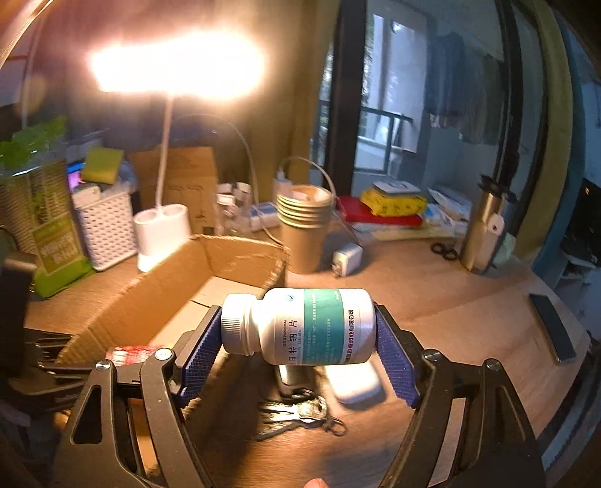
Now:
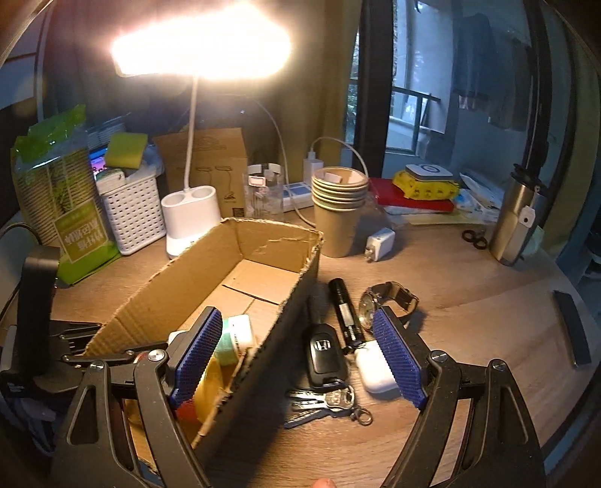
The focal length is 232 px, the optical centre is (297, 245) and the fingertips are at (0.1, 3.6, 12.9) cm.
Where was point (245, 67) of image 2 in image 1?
[215, 87]
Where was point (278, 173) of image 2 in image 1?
[246, 192]
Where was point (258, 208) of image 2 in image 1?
[227, 227]
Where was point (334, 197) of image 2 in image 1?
[300, 214]
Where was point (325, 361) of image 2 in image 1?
[294, 373]
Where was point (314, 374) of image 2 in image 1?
[283, 386]
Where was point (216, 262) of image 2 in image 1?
[186, 278]
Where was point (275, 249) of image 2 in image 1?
[243, 265]
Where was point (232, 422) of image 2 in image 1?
[204, 435]
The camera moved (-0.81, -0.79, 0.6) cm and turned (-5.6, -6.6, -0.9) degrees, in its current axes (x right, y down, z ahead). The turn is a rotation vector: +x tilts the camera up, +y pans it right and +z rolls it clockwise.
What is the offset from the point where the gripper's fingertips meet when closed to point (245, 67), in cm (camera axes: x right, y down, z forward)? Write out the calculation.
Match in image 1: (215, 87)
Lens distortion: too large to triangulate
Estimated depth ≈ 16.9 cm
Right of the camera ≈ -5.0 cm
Down from the camera ≈ -17.0 cm
From the fingertips = (right, down, depth) − fingertips = (-5.0, -17.0, 16.9) − (0.1, 3.6, 12.9) = (-5.1, -20.6, 4.0) cm
Is that point where the fingertips would close? no
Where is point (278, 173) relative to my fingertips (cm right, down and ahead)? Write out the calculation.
Match in image 1: (246, 192)
Lens distortion: small
Without the rotation = (246, 192) rotated by (5.6, 6.6, 0.9) degrees = (273, 168)
Shift in x = 273 − 278 = -5 px, too small to triangulate
Estimated depth ≈ 34.1 cm
Right of the camera ≈ -3.0 cm
Down from the camera ≈ -10.9 cm
From the fingertips = (right, down, depth) − fingertips = (-3.0, -10.9, 34.1) − (0.1, 3.6, 12.9) = (-3.1, -14.5, 21.2) cm
Is that point where the fingertips would close? no
